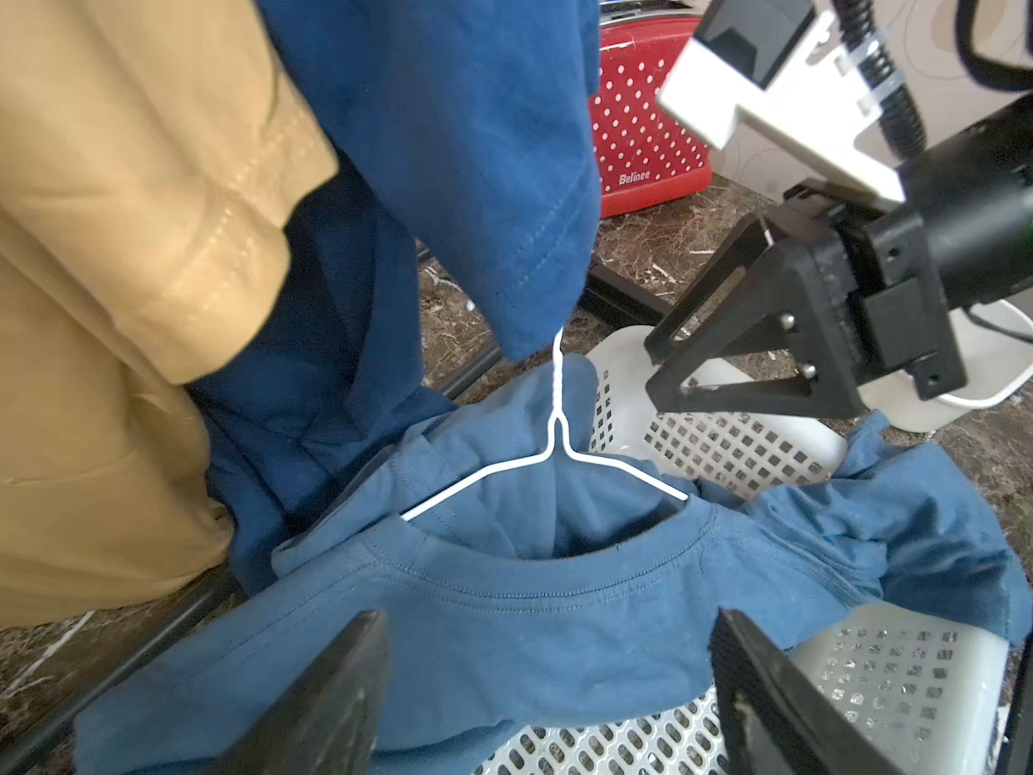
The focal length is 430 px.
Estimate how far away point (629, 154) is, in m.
0.52
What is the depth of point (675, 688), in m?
0.24
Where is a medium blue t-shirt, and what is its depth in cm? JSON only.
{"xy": [552, 590], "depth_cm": 22.6}
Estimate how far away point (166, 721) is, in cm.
17.1
